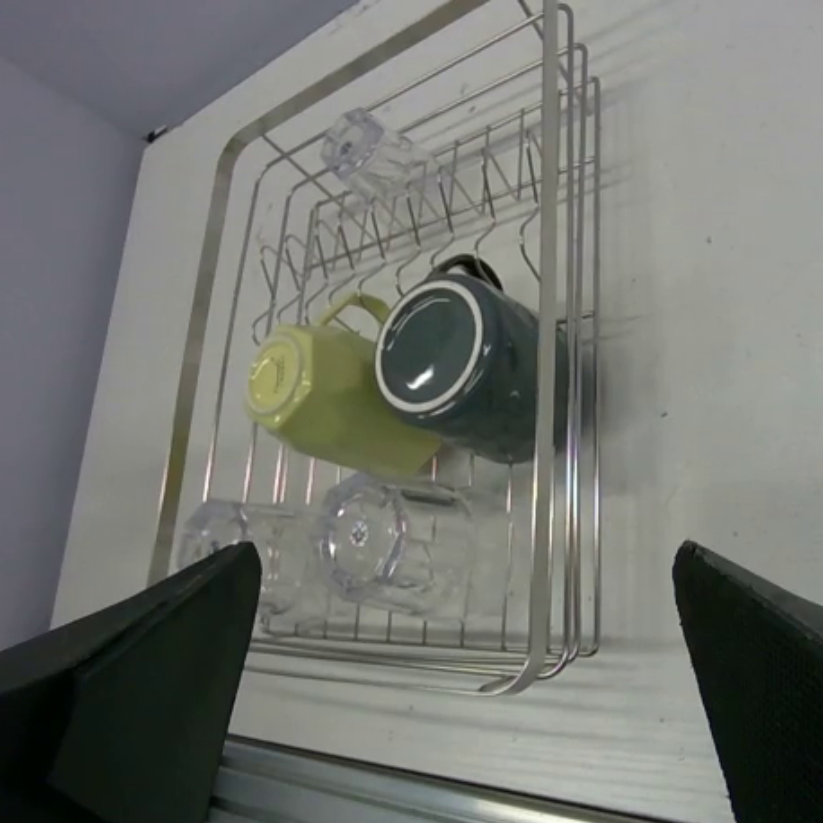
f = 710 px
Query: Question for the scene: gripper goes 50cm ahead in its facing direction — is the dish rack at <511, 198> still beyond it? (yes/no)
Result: No.
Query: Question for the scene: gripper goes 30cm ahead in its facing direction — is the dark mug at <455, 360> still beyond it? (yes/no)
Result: No.
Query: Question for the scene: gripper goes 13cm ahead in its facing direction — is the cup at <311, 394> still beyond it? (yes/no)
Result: Yes.
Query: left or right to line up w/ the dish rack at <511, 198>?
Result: Right.
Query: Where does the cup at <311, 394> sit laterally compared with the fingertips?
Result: Left 0.083m.
